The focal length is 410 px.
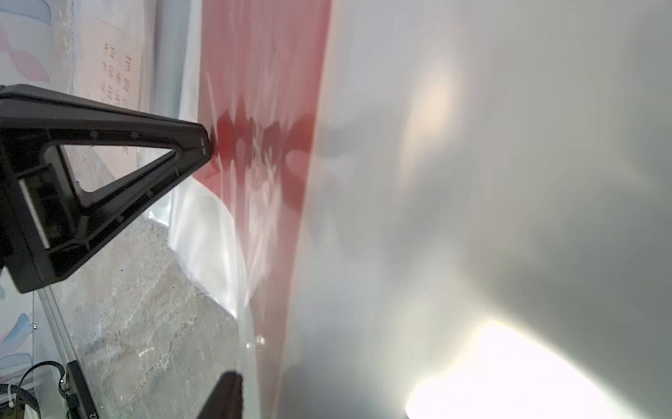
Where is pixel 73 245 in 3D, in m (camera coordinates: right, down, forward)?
(-0.105, 0.013, 0.156)

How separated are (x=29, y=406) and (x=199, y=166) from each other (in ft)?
2.479

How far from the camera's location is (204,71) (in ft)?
0.658

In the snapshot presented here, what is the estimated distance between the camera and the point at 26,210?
0.453ft

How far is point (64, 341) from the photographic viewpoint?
1.692ft

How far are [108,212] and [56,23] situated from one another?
0.345 m

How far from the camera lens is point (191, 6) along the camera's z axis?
202 millimetres

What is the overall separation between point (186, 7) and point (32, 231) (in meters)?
0.130

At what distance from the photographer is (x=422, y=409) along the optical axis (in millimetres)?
148

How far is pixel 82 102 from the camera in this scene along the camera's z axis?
15.4 centimetres

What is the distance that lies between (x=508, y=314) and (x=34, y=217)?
6.31 inches

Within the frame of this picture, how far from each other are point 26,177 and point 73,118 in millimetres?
25

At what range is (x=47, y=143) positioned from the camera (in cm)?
13.5

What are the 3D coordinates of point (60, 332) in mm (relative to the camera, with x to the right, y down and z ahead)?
(-361, 148, 526)

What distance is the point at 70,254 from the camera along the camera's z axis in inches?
6.15

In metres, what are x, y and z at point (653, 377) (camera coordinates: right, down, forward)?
(0.073, 0.035, 0.102)

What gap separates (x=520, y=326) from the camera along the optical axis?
120 millimetres

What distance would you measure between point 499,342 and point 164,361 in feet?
0.832
